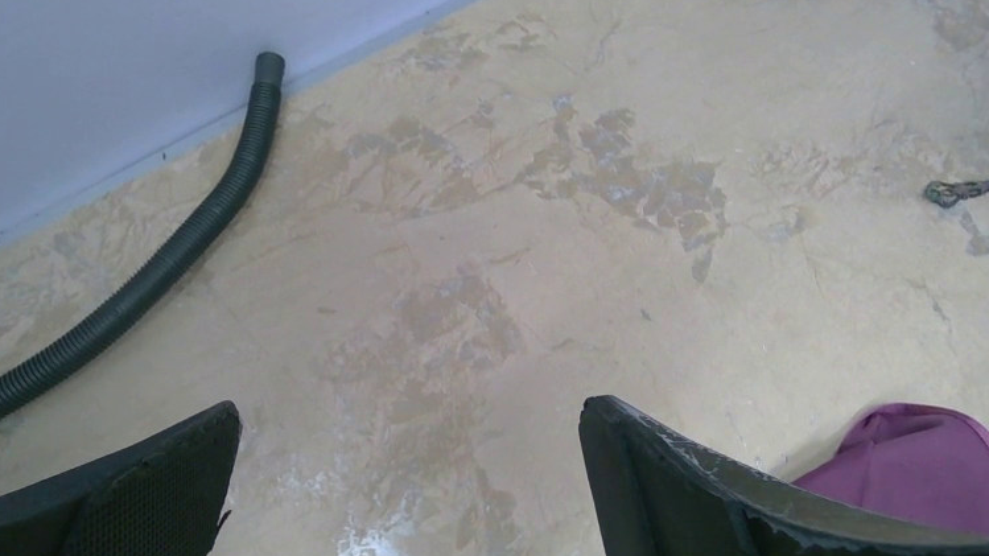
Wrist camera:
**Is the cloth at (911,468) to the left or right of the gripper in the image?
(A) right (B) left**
(A) right

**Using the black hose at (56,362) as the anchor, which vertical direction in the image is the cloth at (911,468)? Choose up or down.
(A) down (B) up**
(A) down

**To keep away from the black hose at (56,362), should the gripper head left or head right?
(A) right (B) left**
(A) right

